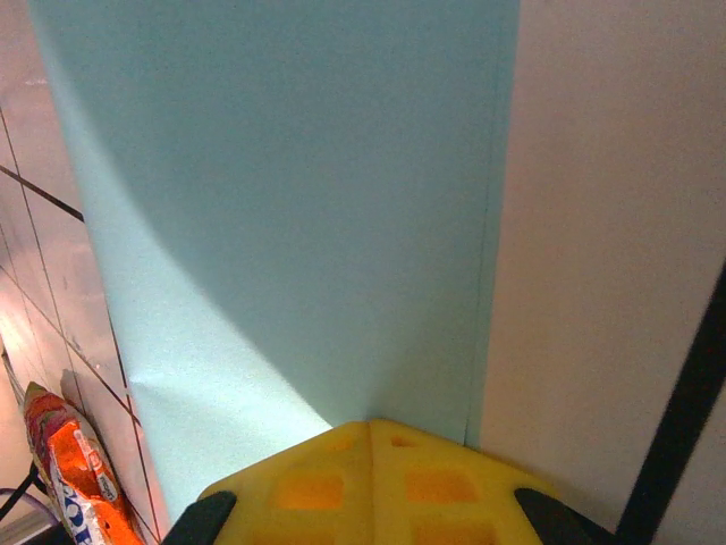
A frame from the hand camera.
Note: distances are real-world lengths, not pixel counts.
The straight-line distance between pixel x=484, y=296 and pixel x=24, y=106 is 218 mm.
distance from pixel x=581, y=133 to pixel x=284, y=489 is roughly 63 mm
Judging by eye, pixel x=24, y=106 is 189 mm from the camera.
